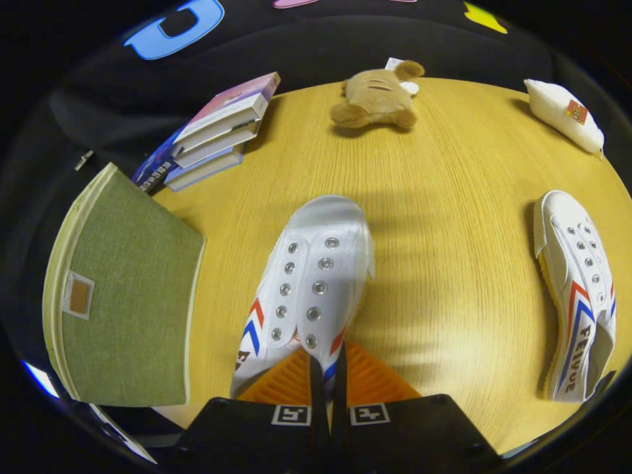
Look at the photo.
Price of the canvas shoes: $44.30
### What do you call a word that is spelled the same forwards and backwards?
A word that reads the same in both directions is called a palindrome.

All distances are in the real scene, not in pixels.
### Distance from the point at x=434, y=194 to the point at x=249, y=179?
Estimated: 25.6 centimeters.

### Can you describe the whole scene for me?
A wooden table holds a pair of white canvas shoes, a brown plush toy, a stack of books, a green fabric bin and a small white item with a red and yellow label. A gripper with orange fingers reaches in from the bottom, right at one of the shoes. Behind the table is a black cloth with colourful shapes on it.

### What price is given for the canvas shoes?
$44.30

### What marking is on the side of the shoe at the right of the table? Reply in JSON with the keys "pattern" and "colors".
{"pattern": "angled stripes", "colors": ["red", "blue"]}

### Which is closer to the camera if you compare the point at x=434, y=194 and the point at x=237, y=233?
It's the point at x=434, y=194.

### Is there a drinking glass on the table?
No, there is no drinking glass on the table.

